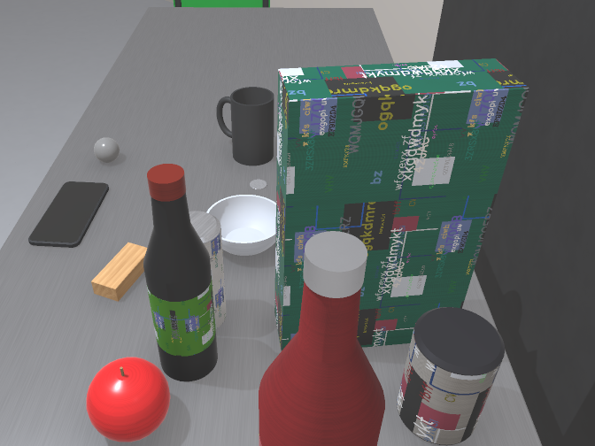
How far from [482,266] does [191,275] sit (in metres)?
0.87

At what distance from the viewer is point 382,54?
1.27m

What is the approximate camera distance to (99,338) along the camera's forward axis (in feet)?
1.99

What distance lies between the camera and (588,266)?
0.81m

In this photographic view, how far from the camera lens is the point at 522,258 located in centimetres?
102.3

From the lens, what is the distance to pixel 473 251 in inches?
21.56

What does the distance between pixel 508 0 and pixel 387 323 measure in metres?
0.80

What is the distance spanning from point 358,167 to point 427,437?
0.25 meters

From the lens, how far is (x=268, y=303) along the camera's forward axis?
658 mm

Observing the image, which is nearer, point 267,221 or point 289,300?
point 289,300

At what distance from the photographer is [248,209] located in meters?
0.76

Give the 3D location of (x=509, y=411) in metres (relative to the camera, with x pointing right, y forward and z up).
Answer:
(0.203, 0.559, -0.181)

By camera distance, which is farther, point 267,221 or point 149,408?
point 267,221

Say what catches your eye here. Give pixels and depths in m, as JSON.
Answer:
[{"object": "can", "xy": [448, 374], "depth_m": 0.465}, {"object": "ball", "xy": [106, 149], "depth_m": 0.860}, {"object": "block", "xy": [120, 272], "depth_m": 0.658}, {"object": "phone", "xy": [69, 215], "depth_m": 0.762}]

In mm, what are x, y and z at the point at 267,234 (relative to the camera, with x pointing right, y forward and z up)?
(-39, 747, -15)

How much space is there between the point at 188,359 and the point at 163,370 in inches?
1.85

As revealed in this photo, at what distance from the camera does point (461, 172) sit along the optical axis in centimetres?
48.7

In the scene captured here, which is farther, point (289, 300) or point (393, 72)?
point (289, 300)
